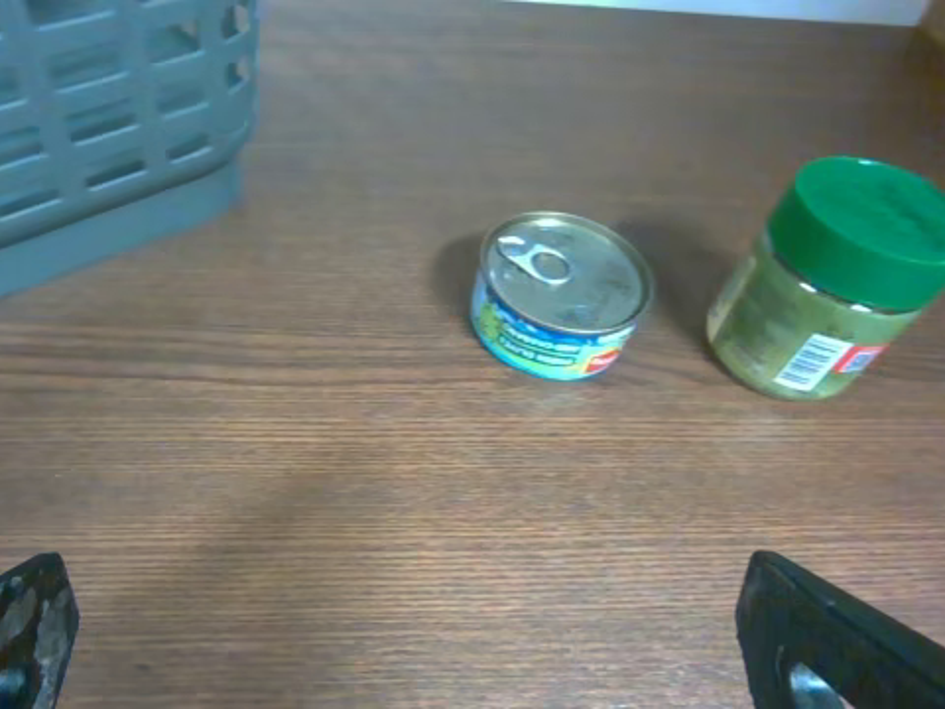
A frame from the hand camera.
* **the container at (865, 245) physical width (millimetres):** 64
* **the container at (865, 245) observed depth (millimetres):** 225
